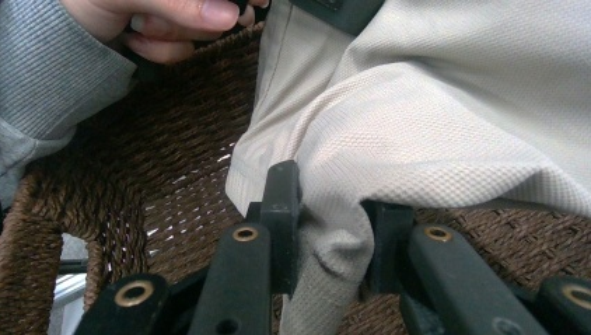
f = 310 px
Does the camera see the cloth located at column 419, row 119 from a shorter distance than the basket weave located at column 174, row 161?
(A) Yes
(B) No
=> (A) Yes
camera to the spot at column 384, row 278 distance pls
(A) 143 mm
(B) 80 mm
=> (B) 80 mm
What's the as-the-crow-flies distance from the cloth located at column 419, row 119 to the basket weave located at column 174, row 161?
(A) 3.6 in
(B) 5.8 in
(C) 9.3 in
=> (C) 9.3 in
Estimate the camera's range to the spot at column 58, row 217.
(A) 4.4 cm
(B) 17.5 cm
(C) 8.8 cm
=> (B) 17.5 cm
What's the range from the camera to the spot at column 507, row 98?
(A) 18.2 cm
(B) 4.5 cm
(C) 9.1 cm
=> (C) 9.1 cm
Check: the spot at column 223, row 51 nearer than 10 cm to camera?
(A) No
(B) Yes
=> (A) No
